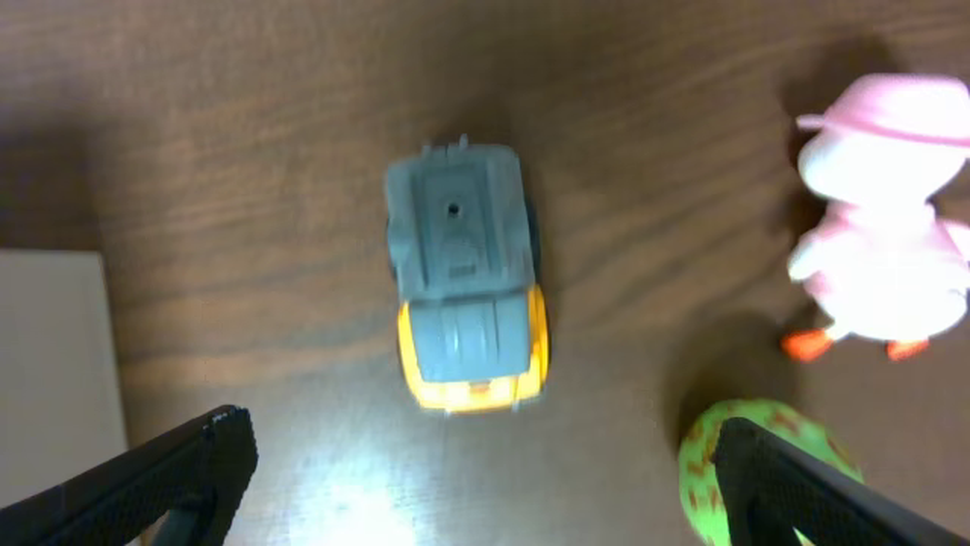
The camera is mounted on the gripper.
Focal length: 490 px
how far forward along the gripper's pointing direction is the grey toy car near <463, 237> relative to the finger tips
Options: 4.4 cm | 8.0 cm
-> 8.0 cm
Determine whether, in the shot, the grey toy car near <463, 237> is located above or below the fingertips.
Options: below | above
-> above
